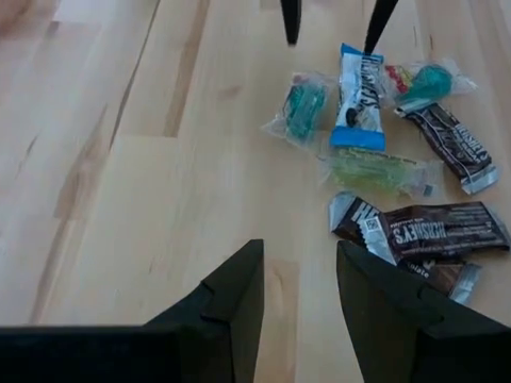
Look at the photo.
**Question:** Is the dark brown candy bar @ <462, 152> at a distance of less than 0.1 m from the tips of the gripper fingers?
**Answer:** No

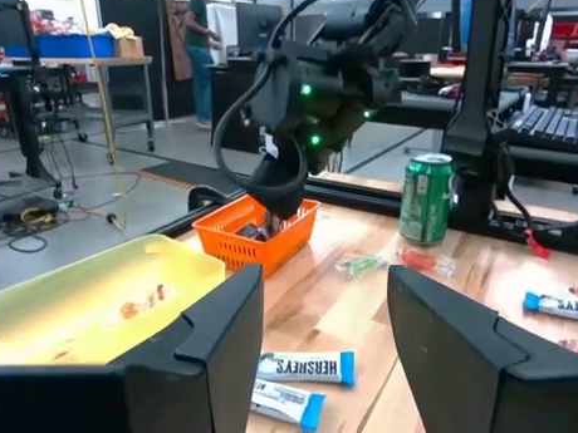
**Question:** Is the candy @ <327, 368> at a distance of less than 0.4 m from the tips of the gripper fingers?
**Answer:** Yes

